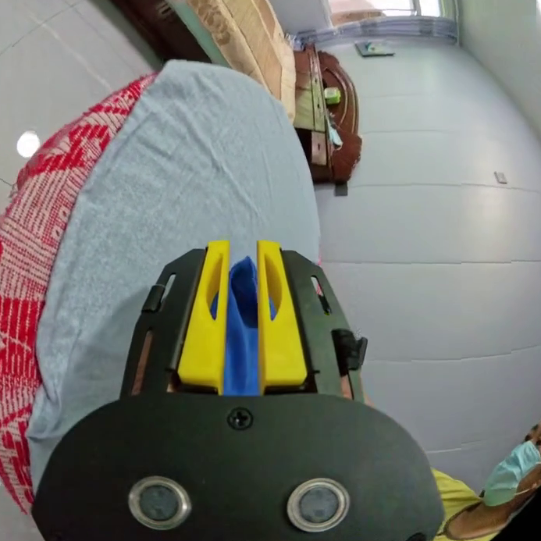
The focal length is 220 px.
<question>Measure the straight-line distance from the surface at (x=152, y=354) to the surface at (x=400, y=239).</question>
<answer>They're about 1.51m apart.</answer>
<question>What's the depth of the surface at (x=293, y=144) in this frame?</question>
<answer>Approximately 0.64m.</answer>
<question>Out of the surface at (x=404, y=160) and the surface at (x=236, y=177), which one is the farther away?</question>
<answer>The more distant is the surface at (x=404, y=160).</answer>
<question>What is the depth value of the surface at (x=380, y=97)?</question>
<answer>It's about 1.57m away.</answer>
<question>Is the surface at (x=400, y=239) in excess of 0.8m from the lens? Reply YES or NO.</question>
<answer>YES</answer>
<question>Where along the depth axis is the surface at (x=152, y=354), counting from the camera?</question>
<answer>0.06m, roughly.</answer>
